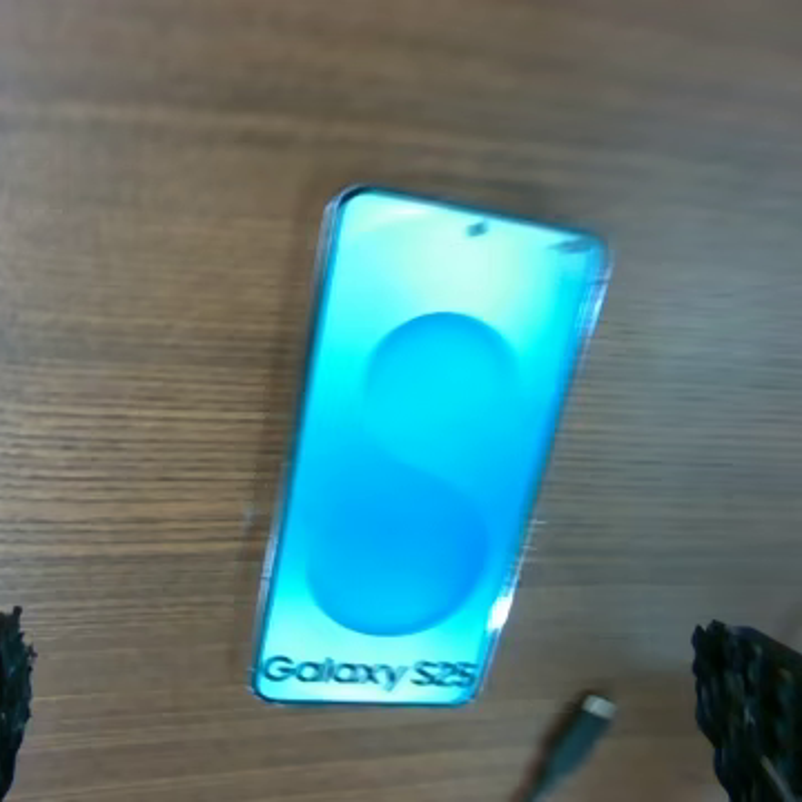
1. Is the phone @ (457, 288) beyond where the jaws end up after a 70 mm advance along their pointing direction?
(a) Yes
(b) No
(a) Yes
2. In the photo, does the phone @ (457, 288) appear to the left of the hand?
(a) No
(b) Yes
(a) No
